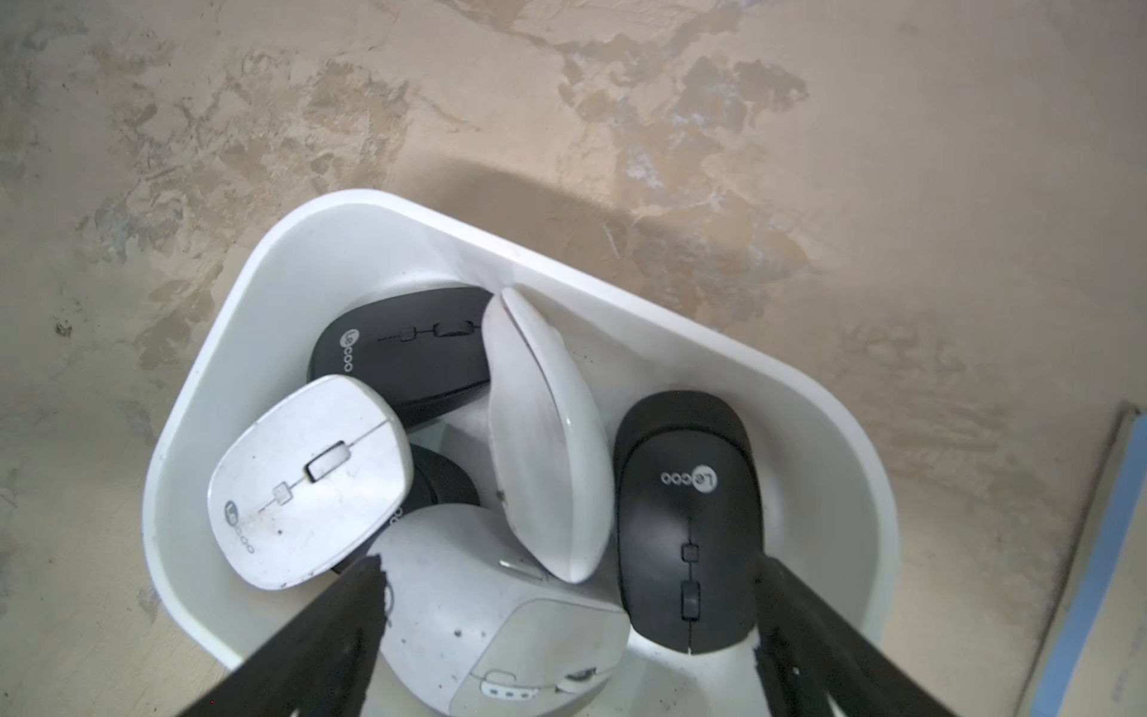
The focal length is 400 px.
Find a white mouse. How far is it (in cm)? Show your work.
Pixel: (309, 490)
Edges: (222, 550), (395, 415)
Span in the image = sqrt((395 - 222)^2 + (550 - 415)^2) = 219 px
Physical span ≈ 8.7 cm
Depth = focal length * physical span / span in the image = 400 * 8.7 / 219 = 15.9 cm
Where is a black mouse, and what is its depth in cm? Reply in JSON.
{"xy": [688, 521], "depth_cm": 15.8}
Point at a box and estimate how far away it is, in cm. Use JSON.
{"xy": [204, 373], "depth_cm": 16.7}
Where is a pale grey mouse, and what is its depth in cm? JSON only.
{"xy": [496, 620], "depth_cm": 14.1}
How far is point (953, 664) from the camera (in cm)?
16.5
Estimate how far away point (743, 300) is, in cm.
19.8
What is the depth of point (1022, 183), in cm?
18.7
